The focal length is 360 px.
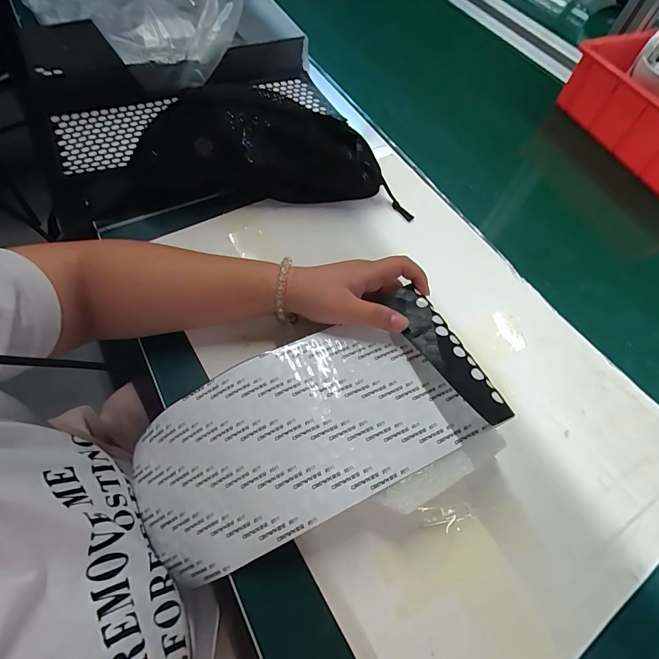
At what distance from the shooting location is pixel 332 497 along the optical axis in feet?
0.83

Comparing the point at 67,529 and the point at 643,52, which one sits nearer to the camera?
the point at 67,529

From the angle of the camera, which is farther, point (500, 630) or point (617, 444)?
point (617, 444)

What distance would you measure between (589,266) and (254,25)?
714 mm

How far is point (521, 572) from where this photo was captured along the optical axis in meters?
0.28

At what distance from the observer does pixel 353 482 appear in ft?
0.84

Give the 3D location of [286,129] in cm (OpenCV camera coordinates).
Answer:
(-4.7, -22.1, 40.2)

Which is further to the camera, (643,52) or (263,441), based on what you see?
(643,52)

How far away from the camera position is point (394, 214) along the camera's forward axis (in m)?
0.44

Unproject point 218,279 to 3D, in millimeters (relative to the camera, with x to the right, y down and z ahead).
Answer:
(-97, -43, 316)

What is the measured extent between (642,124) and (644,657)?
1.948 feet

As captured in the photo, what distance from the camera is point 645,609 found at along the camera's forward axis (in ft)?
0.88

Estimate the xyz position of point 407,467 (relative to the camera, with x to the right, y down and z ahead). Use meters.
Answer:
(0.057, 0.101, 0.266)

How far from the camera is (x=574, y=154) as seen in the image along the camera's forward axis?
0.59m

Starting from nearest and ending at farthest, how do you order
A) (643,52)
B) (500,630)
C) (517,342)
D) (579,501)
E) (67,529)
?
1. (67,529)
2. (500,630)
3. (579,501)
4. (517,342)
5. (643,52)

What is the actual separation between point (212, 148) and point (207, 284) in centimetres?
18.4

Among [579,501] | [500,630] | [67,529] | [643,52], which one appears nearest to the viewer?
[67,529]

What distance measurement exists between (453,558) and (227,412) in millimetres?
209

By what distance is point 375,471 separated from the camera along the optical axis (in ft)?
0.86

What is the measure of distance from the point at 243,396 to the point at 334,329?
9.5cm

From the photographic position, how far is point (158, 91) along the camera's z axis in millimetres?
474

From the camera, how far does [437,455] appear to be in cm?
27.3
